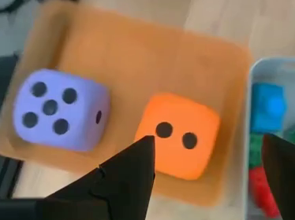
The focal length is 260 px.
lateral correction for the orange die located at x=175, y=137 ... Left
